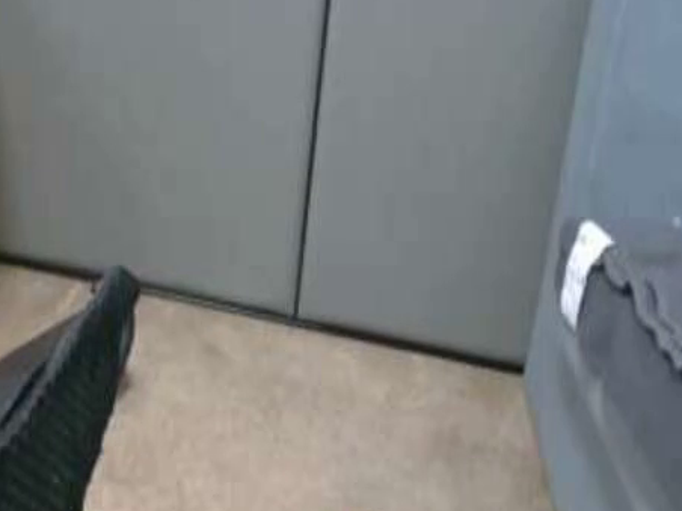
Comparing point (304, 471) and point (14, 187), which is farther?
point (14, 187)

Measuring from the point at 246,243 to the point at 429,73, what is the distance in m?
0.364

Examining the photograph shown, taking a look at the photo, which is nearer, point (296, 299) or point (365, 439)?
point (365, 439)

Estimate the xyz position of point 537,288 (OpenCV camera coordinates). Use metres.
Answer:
(0.331, 0.042, 1.210)

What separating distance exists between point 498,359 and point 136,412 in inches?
23.88

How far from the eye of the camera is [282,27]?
3.800ft

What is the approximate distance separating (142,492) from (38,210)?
55.5cm

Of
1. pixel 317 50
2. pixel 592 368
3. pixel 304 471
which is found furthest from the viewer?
pixel 317 50

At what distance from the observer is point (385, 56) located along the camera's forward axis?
115.5cm

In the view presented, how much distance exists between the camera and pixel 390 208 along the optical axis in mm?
1206

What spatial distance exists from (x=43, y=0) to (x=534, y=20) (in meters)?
0.752

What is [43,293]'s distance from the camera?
3.958 feet

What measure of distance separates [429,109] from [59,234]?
62.9cm

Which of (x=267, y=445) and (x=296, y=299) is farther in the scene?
(x=296, y=299)

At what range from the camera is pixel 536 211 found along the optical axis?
3.882 ft

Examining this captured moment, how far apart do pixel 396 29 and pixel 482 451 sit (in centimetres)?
49.9

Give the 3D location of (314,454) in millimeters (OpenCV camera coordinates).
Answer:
(-33, 195, 949)

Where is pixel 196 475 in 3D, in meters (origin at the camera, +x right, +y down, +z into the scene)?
(-0.171, 0.198, 0.877)

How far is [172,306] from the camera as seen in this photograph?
4.027 ft

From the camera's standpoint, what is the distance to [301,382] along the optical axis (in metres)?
1.101

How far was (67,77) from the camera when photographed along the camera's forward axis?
1.196 meters

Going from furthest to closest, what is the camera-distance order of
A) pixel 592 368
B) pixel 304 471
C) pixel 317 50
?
1. pixel 317 50
2. pixel 304 471
3. pixel 592 368

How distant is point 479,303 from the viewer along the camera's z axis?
122.7 centimetres
